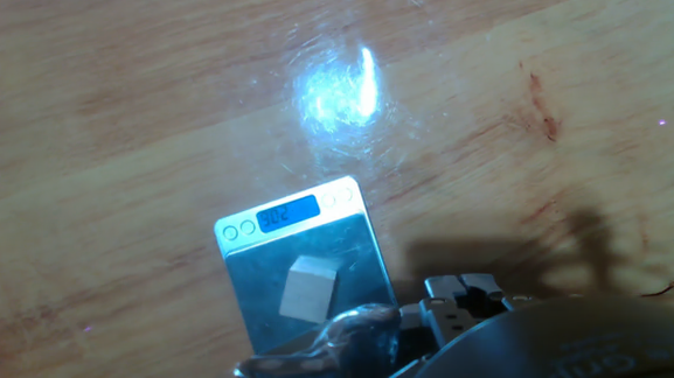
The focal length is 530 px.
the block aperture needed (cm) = 3.2
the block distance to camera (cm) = 36.3
